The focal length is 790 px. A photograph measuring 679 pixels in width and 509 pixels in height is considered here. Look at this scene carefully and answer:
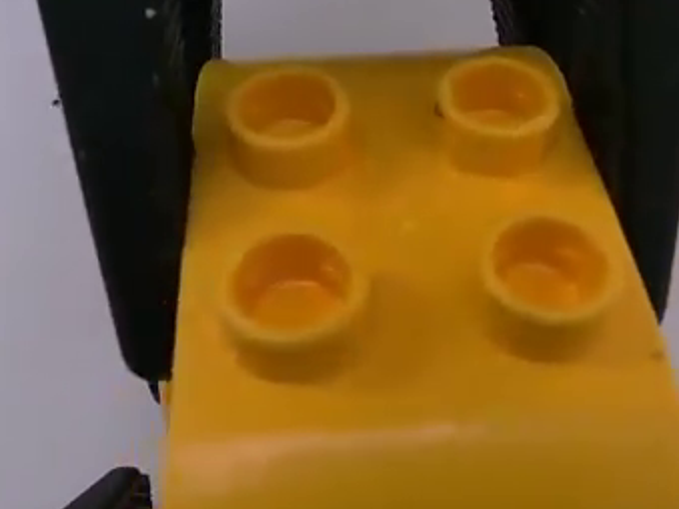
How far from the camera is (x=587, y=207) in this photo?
6.4 cm

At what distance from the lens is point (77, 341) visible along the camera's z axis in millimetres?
124

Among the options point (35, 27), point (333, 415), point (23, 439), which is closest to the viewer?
point (333, 415)

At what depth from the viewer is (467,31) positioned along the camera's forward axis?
17.3cm

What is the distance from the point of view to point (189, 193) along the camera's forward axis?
6.6 cm

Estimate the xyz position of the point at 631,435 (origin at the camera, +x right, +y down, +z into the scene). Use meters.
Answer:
(0.020, 0.012, 0.052)

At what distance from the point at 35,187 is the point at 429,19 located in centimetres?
9.1

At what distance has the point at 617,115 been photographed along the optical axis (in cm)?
6.2

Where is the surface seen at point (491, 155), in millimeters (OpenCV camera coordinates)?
(13, -8, 65)

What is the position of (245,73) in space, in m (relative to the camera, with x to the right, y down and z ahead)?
(-0.009, -0.017, 0.074)

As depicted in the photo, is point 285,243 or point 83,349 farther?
point 83,349

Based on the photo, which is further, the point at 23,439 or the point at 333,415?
the point at 23,439

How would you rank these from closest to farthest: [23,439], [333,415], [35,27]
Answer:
[333,415]
[23,439]
[35,27]

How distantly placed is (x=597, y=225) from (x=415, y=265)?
1.5 centimetres

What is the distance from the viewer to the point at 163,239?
62mm

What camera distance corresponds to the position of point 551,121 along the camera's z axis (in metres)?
0.066

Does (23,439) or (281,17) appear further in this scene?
(281,17)

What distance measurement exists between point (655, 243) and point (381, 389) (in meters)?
0.030

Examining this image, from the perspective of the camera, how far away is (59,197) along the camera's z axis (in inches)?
5.58

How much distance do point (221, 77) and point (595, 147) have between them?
3.5 centimetres

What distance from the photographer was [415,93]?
2.82 inches
